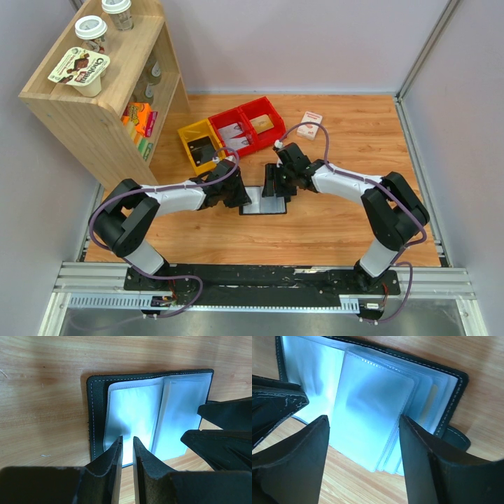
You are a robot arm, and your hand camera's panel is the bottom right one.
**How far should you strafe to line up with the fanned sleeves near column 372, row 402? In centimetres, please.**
1.3 right

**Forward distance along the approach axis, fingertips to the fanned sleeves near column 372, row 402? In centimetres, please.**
1.3

